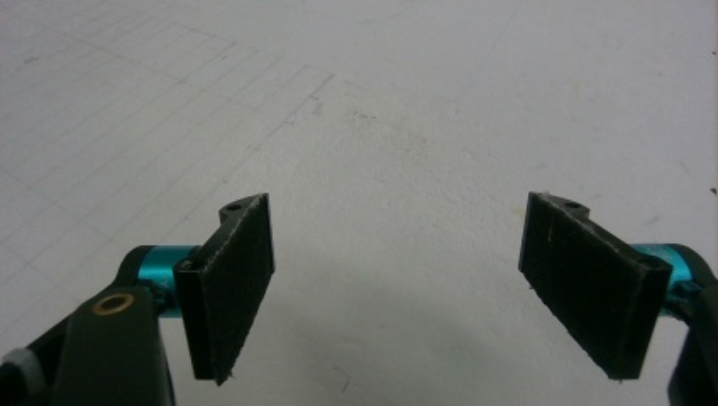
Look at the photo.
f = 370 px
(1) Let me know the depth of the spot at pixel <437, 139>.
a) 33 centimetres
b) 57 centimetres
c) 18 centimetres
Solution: c)
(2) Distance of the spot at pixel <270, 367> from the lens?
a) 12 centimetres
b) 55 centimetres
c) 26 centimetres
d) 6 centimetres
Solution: a)
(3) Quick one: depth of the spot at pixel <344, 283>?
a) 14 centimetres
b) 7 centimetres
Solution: a)
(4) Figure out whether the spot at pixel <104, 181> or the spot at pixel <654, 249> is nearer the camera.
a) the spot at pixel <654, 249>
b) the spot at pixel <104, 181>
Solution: a)
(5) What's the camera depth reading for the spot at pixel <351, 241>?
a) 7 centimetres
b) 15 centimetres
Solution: b)
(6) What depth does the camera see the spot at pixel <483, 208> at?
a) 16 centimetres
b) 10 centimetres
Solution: a)
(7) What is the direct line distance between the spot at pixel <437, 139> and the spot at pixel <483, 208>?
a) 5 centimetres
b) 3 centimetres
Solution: a)
